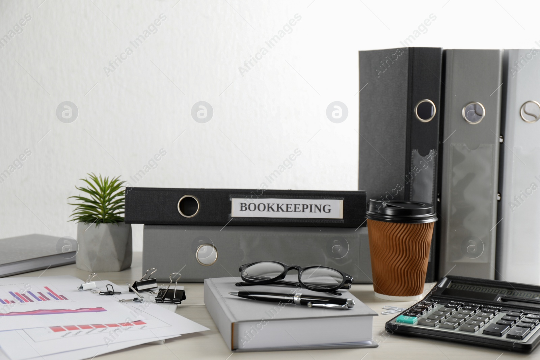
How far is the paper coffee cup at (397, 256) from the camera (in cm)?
58.8
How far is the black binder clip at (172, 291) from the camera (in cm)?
56.3
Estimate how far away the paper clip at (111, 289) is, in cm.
57.8
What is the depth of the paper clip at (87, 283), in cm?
59.7
